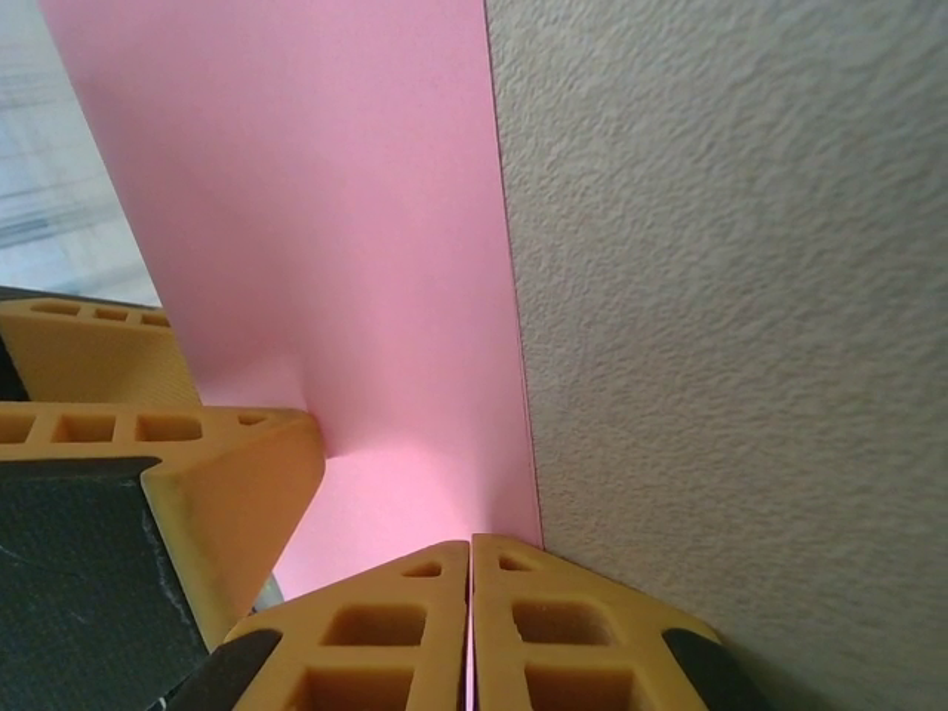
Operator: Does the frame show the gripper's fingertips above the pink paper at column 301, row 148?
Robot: no
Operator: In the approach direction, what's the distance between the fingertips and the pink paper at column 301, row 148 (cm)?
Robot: 1.7
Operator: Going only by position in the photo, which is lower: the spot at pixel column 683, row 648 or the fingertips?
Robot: the spot at pixel column 683, row 648
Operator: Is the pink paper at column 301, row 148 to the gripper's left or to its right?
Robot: left
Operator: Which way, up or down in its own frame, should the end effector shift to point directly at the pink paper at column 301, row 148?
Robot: up
